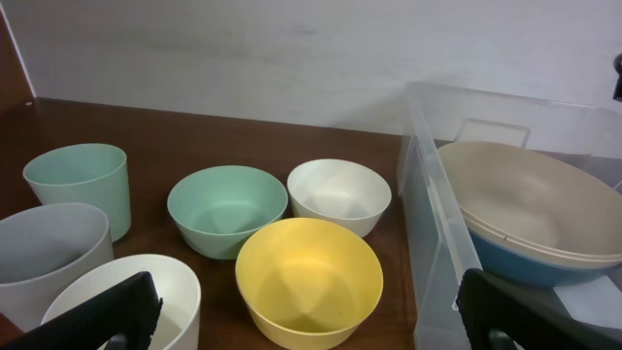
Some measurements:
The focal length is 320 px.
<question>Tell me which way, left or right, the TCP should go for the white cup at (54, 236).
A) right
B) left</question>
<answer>B</answer>
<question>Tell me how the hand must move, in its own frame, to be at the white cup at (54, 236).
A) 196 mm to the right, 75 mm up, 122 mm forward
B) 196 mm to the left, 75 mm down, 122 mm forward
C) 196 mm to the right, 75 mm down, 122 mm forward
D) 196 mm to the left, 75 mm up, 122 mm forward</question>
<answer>B</answer>
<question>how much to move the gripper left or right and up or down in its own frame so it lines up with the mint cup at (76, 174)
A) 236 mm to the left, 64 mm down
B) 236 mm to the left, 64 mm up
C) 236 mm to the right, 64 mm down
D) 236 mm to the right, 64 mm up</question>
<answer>A</answer>
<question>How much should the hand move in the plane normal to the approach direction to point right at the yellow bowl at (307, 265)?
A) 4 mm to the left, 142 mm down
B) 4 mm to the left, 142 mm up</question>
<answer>A</answer>
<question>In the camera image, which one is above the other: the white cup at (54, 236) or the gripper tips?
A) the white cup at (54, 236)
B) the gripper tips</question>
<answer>A</answer>
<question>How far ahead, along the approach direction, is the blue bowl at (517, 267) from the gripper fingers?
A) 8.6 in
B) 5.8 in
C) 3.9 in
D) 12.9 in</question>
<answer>B</answer>
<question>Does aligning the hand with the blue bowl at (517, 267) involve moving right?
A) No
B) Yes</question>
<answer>B</answer>
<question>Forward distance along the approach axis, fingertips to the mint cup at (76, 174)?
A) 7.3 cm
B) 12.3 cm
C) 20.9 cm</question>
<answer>C</answer>
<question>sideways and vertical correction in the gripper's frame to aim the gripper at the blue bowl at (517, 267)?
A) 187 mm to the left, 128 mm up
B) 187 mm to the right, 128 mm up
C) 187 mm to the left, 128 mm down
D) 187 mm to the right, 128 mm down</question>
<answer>D</answer>
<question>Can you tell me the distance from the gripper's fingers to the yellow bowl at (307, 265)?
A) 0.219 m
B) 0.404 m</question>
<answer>A</answer>
